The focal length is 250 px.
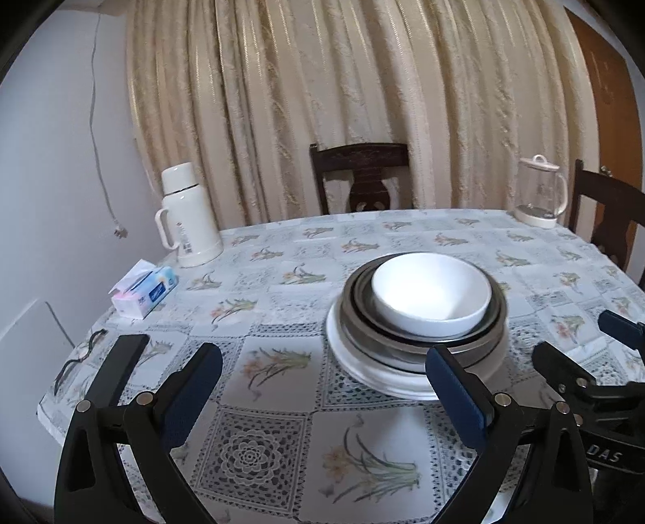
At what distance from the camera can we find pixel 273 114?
2.576ft

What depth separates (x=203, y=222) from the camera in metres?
0.542

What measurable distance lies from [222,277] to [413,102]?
0.783 meters

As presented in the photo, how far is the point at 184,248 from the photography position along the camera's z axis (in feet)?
1.748

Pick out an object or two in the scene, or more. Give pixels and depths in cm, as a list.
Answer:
- white plate [363, 370]: 19.5 cm
- patterned tablecloth [277, 441]: 17.7 cm

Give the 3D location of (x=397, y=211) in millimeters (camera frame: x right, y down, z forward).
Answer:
(212, -144, 678)

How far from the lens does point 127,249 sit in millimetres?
897

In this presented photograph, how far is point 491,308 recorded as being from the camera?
188 millimetres

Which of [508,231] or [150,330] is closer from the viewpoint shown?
[150,330]

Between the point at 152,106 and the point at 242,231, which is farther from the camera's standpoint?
the point at 152,106

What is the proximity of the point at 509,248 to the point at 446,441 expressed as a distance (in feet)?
1.459

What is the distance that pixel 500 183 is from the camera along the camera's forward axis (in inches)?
31.92

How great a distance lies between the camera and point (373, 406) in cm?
20.0

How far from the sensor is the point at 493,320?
17.3 cm

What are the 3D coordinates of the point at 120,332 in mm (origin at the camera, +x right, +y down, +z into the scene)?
(-371, 123, 336)

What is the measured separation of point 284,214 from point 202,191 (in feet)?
1.383

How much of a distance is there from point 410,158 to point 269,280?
658 mm

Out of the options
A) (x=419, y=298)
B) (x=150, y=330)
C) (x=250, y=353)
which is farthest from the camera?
(x=150, y=330)
